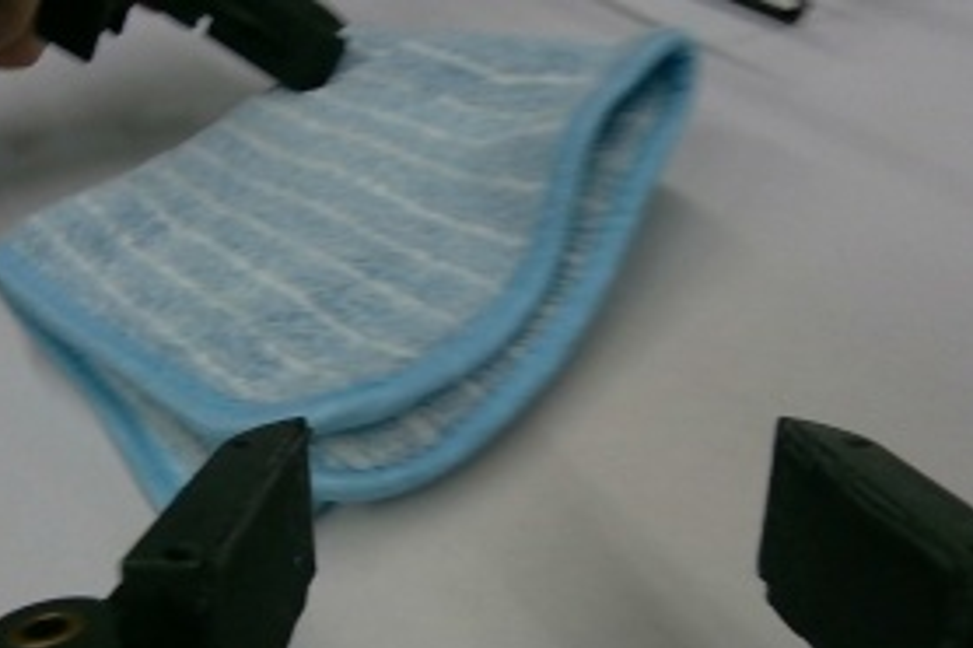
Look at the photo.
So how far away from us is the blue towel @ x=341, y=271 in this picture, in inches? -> 7.5 inches
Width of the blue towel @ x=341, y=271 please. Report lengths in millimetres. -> 166 millimetres
